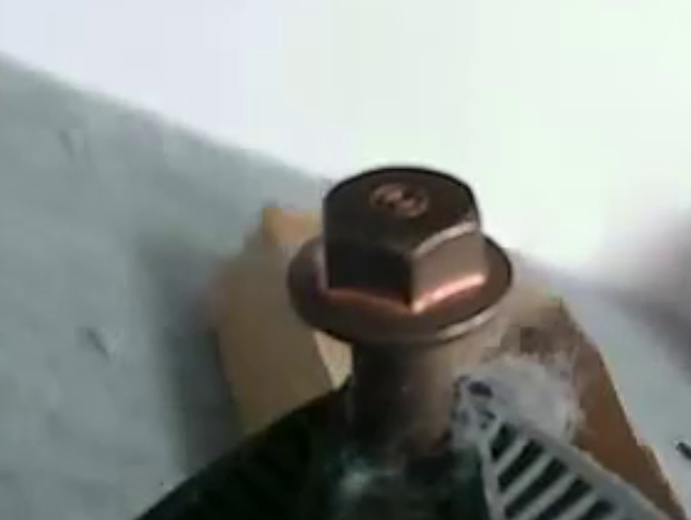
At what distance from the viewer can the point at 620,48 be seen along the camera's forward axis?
0.63 m

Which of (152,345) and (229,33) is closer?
(152,345)

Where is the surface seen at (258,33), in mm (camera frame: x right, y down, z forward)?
(-42, -112, 556)

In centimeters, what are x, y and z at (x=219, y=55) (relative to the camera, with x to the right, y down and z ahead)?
(-6.2, -10.0, 55.6)

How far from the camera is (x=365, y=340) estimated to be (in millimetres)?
107

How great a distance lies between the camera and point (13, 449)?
354 millimetres

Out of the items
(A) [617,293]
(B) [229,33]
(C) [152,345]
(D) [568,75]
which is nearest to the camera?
(C) [152,345]

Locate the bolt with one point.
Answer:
[397,276]

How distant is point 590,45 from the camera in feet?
2.03

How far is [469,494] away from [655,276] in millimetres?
651

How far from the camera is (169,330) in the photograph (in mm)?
450

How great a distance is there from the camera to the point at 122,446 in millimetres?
380

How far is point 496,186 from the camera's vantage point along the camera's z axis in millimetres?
653

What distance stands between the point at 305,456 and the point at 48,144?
0.43 metres

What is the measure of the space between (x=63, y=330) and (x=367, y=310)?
32.4cm

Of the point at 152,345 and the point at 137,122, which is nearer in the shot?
the point at 152,345

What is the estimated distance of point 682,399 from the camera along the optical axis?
0.67 meters

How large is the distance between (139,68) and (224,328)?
0.516 ft
